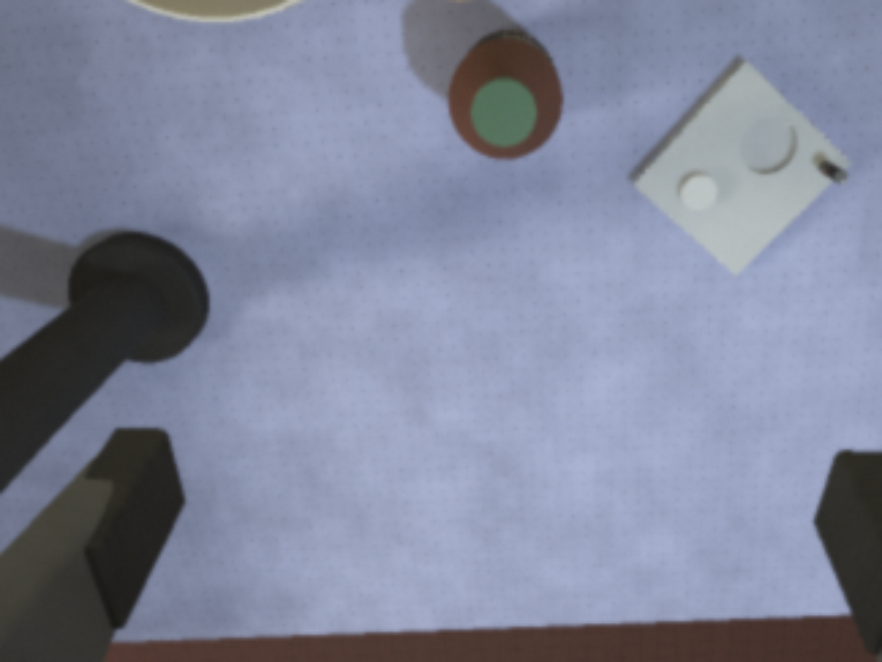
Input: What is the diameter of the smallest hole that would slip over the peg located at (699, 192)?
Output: approx. 22 millimetres
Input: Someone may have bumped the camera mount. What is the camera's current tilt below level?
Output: approx. 66°
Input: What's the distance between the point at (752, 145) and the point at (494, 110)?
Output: approx. 207 millimetres
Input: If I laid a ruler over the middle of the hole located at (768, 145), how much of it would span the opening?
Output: approx. 35 millimetres
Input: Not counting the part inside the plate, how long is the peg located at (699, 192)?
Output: approx. 7 millimetres
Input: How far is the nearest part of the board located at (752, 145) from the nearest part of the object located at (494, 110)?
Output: approx. 70 millimetres
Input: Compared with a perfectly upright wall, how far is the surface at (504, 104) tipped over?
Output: approx. 90°
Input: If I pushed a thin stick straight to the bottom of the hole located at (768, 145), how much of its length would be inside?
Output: approx. 7 millimetres
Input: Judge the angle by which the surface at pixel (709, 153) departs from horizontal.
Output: approx. 0°
